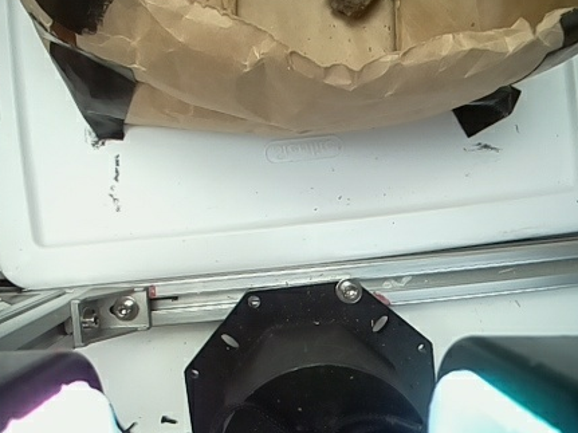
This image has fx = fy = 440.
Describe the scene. A crumpled brown paper bag, held down with black tape, sits on a white plastic surface with a raised rim. A small dark brown lump is partly visible inside the bag at the top of the view. Below are a metal rail with a corner bracket, a black angular plate with screws, and the gripper's two fingertips at the bottom corners.
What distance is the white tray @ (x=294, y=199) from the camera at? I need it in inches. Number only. 11.0
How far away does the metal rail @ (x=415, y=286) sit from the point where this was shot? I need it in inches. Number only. 10.9
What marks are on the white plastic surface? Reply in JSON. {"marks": ["black smudges", "small dark specks", "embossed lettering in a rounded outline"]}
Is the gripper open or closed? Open
